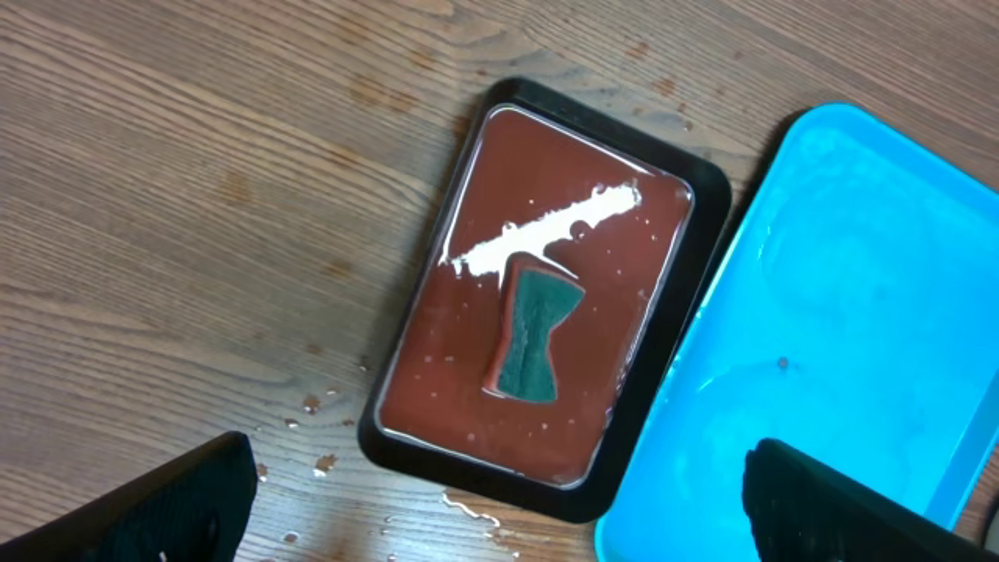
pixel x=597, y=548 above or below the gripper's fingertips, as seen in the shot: below
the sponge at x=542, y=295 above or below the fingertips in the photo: above
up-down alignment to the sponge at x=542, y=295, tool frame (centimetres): down 9.0
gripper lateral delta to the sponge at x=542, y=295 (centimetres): right 2.8
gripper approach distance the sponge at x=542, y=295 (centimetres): 24.0
